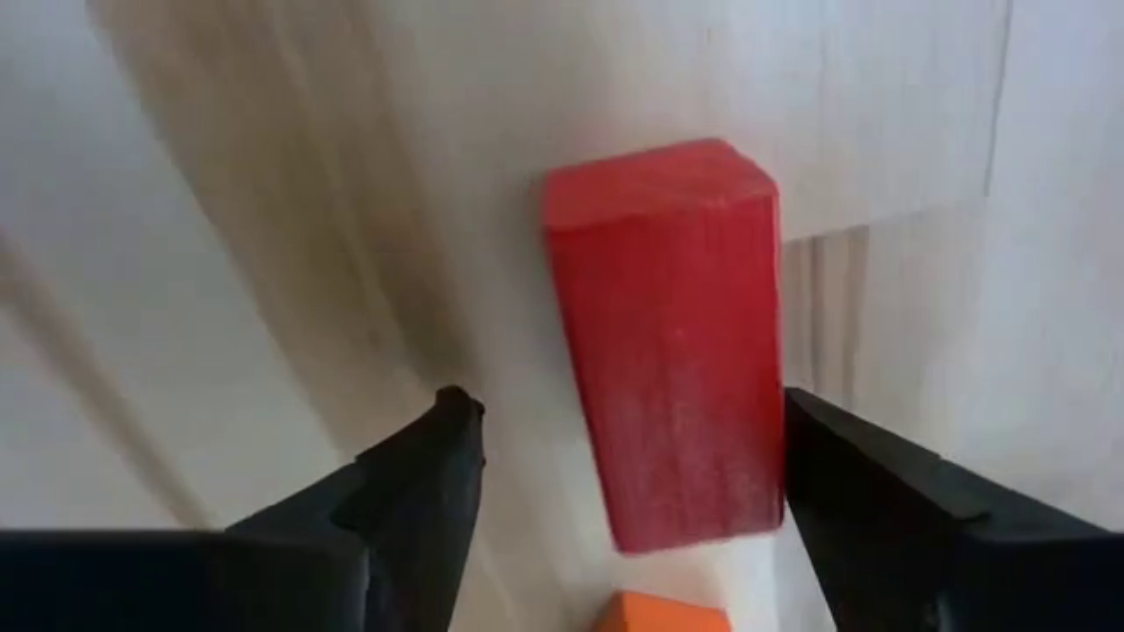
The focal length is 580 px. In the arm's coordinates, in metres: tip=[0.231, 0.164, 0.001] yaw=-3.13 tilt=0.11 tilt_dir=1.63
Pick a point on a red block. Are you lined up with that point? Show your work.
Red block: at (661, 213)
Going straight down, the gripper lands at: (628, 419)
Gap right in the image ≈ 0.001 m
Gap up in the image ≈ 0.045 m
Image right, in the arm's axes = (cos(yaw), sin(yaw)) = (cos(-3.13), sin(-3.13)) = (-1.000, -0.012)
Image up, in the arm's axes = (-sin(yaw), cos(yaw)) = (0.012, -1.000)
Move = gap right * image right + gap up * image up = 0.001 * (-1.000, -0.012) + 0.045 * (0.012, -1.000) = (0.000, -0.045) m
Target = tip + move = (0.231, 0.164) + (0.000, -0.045) = (0.231, 0.119) m
Distance to move = sqrt(0.000^2 + (-0.045)^2) = 0.045 m
Lined up (within 0.02 m)? 0.045 >= 0.02, so no
